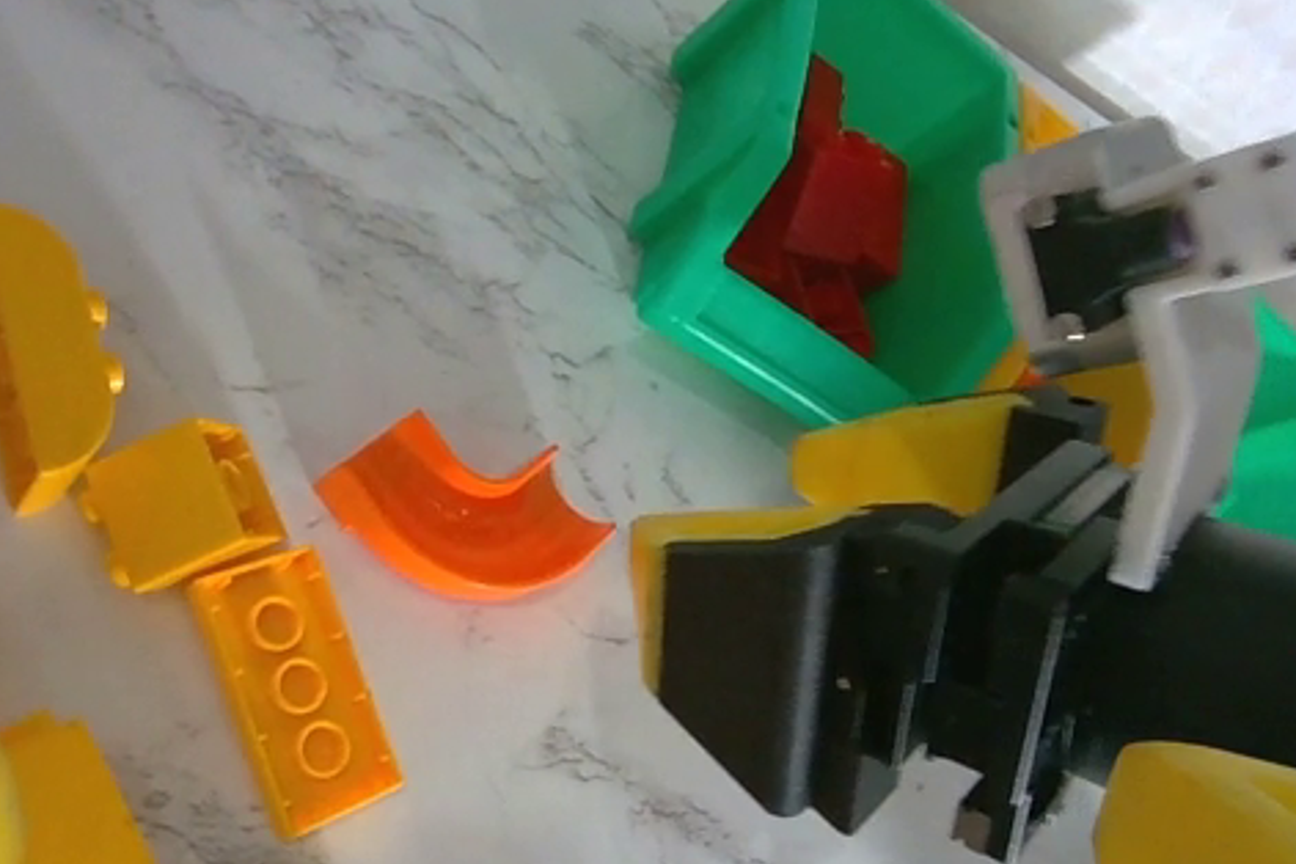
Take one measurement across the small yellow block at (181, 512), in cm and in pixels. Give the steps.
True size: about 3.3 cm
Opposite edges: (150, 435), (204, 570)
Apparent size = sqrt((204 - 150)^2 + (570 - 435)^2) = 145 px
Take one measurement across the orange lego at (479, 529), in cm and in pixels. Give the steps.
True size: about 5.8 cm
Opposite edges: (399, 423), (526, 592)
Apparent size = sqrt((526 - 399)^2 + (592 - 423)^2) = 211 px
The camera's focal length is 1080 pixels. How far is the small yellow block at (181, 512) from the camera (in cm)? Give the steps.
Distance = focal length * true size / apparent size = 1080 * 3.3 / 145 = 24.6 cm
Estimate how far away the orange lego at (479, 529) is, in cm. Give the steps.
Distance = focal length * true size / apparent size = 1080 * 5.8 / 211 = 29.7 cm
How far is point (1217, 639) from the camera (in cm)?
18.0
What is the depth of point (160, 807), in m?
0.243
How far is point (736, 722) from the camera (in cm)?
20.7
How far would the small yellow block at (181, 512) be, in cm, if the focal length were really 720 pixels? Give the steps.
Distance = focal length * true size / apparent size = 720 * 3.3 / 145 = 16.4 cm
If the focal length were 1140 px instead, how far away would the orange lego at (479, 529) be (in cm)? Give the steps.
Distance = focal length * true size / apparent size = 1140 * 5.8 / 211 = 31.3 cm
